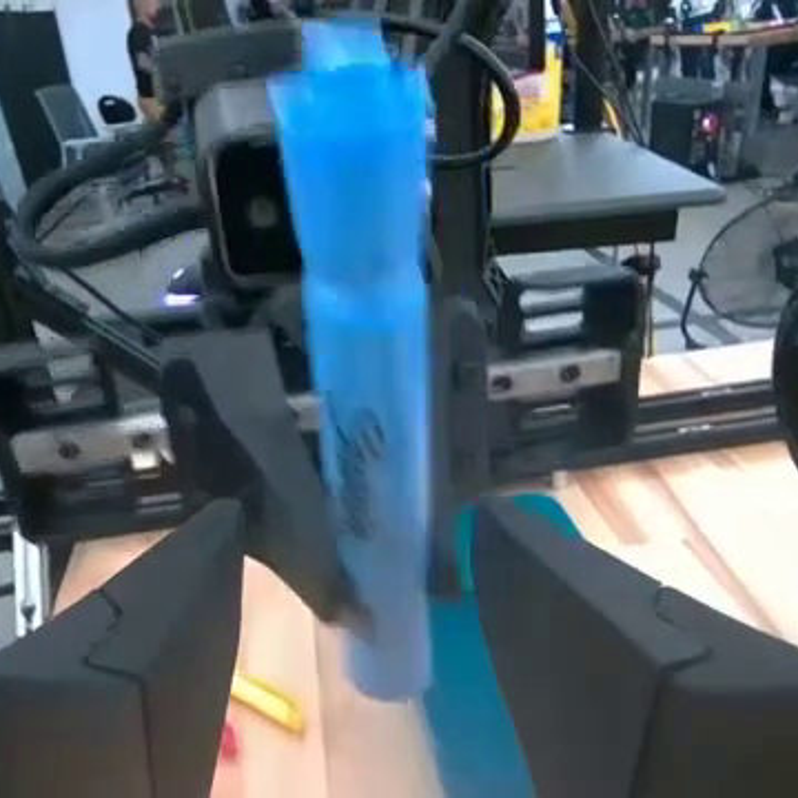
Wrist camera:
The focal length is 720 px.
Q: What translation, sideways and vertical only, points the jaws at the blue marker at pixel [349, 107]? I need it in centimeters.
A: 0.4 centimeters left and 5.9 centimeters up.
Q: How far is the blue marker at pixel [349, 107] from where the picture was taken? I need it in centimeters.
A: 9.2 centimeters.
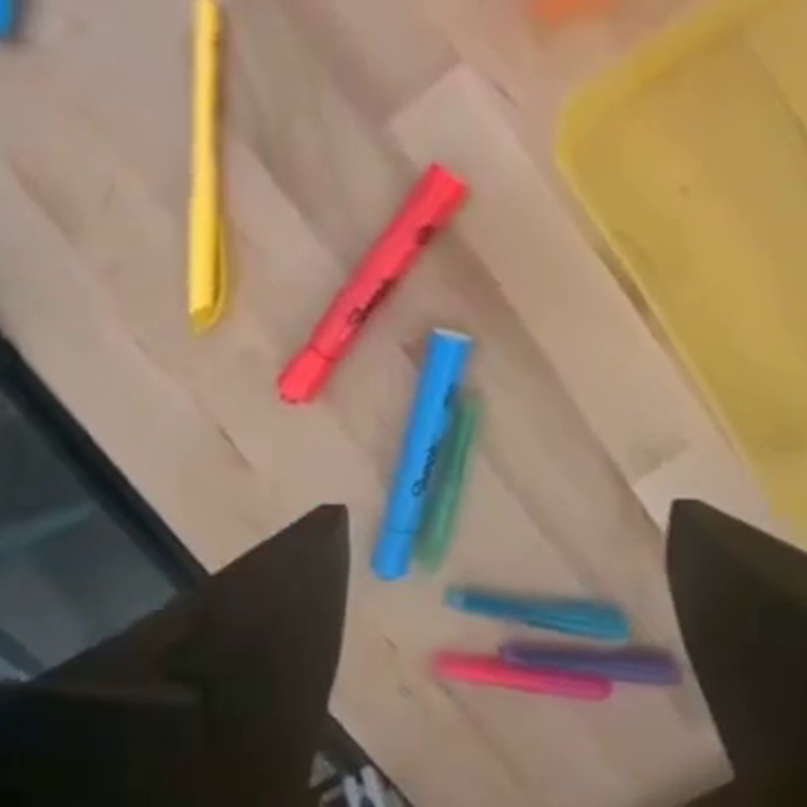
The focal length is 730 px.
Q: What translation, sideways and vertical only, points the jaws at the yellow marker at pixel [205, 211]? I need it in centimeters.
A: 11.3 centimeters left and 2.6 centimeters up.
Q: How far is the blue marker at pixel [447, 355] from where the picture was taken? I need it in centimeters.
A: 31.0 centimeters.
